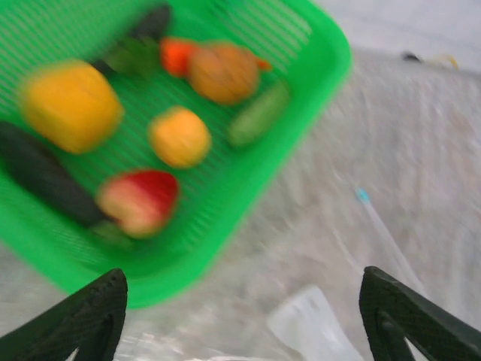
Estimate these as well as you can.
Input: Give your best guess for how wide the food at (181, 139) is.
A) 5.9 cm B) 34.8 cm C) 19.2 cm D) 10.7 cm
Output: A
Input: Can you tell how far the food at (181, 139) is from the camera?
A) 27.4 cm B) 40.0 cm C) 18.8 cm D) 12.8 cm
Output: A
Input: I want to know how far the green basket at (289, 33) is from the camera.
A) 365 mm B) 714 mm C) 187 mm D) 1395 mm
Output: A
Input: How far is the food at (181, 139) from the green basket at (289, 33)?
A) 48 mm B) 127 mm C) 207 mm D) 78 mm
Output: C
